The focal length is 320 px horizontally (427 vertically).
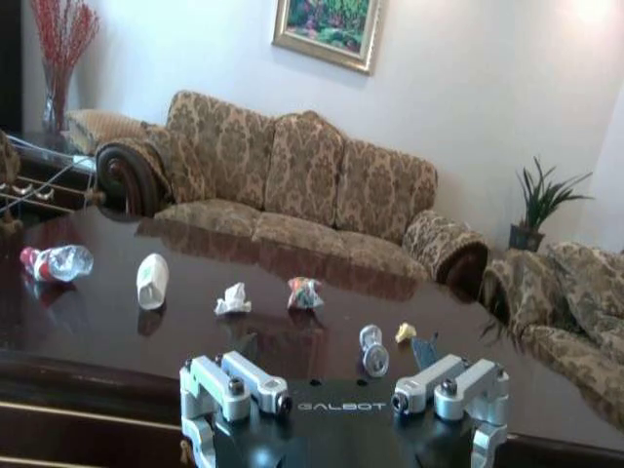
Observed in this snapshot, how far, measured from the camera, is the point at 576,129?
9.307 ft

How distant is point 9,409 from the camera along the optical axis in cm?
58.5

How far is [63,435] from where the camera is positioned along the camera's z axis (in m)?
0.61

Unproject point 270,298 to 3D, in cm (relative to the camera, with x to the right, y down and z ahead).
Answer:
(-13.8, 14.3, 98.0)

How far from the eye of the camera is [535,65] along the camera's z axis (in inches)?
107.22

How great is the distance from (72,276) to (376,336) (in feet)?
2.44

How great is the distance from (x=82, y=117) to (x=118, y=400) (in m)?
2.06

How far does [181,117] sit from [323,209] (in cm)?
113.4

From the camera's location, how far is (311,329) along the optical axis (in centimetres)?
87.9

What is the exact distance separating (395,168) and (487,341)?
1512 mm

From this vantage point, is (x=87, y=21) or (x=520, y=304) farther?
(x=87, y=21)

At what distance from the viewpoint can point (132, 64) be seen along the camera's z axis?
247.0cm

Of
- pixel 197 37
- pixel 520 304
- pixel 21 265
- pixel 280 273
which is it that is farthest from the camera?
pixel 197 37

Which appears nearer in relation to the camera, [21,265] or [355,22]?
[21,265]

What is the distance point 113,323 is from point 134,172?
1227 millimetres

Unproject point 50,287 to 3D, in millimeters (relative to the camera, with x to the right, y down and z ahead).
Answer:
(-633, 90, 750)

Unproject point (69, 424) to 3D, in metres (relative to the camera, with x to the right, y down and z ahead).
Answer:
(-0.475, 0.272, 0.606)

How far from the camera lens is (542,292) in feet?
5.32

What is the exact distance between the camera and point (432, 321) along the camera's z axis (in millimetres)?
1127

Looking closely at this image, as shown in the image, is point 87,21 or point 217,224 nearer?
point 217,224

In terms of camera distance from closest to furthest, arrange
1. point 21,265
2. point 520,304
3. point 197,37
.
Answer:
point 21,265, point 520,304, point 197,37

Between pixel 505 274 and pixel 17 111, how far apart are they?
3.48 m

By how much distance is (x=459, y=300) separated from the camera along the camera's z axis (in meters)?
1.42
